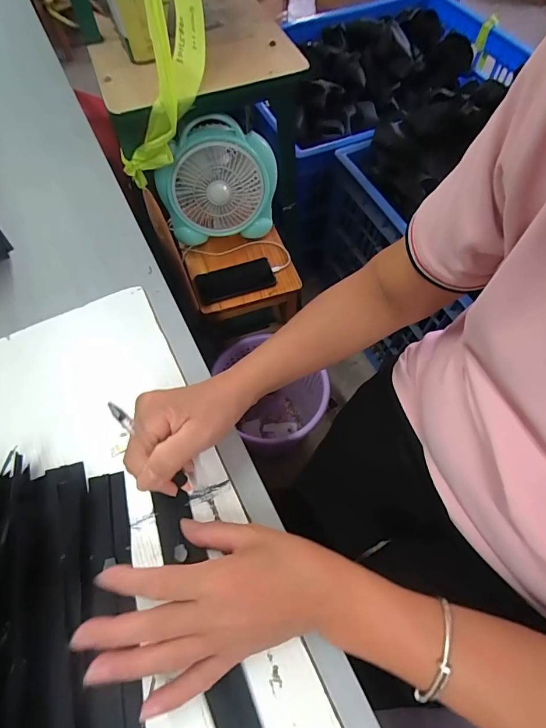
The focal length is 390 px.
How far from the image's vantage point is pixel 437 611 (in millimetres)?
268

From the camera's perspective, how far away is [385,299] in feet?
1.26

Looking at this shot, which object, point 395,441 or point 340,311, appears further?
point 395,441

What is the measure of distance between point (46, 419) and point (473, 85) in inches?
59.96

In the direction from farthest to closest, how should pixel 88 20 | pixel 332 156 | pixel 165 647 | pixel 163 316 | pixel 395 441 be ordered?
pixel 332 156 > pixel 88 20 > pixel 395 441 > pixel 163 316 > pixel 165 647

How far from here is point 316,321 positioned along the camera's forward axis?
15.40 inches

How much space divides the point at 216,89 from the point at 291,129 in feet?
1.61

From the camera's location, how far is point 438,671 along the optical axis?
24.5 centimetres

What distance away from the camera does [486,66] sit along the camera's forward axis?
1.24 metres

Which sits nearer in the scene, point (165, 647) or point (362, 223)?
point (165, 647)

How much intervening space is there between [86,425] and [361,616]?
28.2 cm

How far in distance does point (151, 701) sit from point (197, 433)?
173 millimetres

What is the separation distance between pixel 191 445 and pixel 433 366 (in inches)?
10.16

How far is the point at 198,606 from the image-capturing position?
251 mm

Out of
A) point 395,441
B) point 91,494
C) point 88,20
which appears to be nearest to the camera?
point 91,494

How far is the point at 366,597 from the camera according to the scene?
0.859ft

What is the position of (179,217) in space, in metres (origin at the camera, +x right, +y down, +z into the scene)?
(-0.197, -0.307, 0.814)

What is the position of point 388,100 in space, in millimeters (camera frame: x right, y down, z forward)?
(351, -800, 1199)

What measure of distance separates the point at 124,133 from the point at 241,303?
35.7 centimetres

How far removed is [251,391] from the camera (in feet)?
1.14

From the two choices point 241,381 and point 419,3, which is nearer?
point 241,381

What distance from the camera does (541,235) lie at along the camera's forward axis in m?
0.22

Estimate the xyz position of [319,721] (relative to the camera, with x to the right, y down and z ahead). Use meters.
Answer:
(0.032, 0.248, 0.268)
